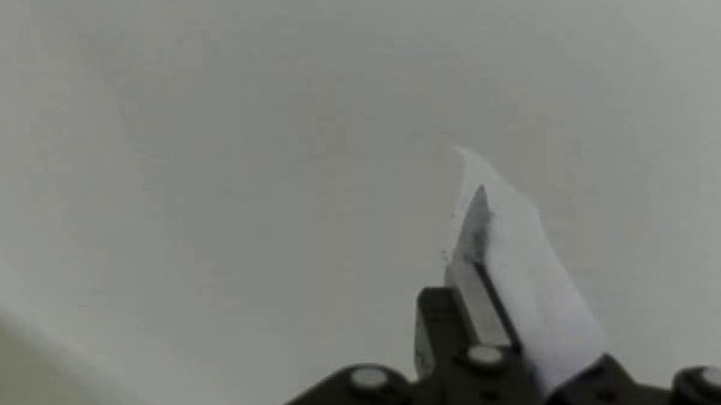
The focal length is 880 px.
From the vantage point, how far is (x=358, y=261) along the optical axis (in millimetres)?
257

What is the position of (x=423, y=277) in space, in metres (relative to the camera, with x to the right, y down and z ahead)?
(0.019, 0.023, 0.262)

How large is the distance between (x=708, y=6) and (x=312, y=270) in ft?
0.426

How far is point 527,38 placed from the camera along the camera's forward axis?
23.5cm

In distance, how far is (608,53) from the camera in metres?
0.239

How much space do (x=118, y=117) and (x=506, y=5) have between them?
106 millimetres

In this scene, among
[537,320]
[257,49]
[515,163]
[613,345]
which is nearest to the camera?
[537,320]

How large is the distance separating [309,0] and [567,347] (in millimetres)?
125

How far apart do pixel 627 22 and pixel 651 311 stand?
3.69 inches

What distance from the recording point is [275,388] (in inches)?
10.75

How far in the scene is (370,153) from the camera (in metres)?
0.243

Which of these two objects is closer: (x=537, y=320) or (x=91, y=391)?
(x=537, y=320)

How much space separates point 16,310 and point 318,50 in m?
0.116

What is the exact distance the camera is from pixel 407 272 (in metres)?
0.260

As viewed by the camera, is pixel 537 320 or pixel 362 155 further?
pixel 362 155

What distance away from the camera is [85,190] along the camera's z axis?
0.238 m

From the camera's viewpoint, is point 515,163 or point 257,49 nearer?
point 257,49

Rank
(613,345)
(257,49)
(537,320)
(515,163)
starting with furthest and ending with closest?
1. (613,345)
2. (515,163)
3. (257,49)
4. (537,320)

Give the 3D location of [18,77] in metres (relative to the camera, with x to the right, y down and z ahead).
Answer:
(-0.088, -0.032, 0.224)

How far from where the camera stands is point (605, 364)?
129mm

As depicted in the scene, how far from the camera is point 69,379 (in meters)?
0.263

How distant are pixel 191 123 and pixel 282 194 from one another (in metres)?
0.032

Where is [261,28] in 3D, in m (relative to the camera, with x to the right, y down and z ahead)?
(-0.026, -0.045, 0.225)
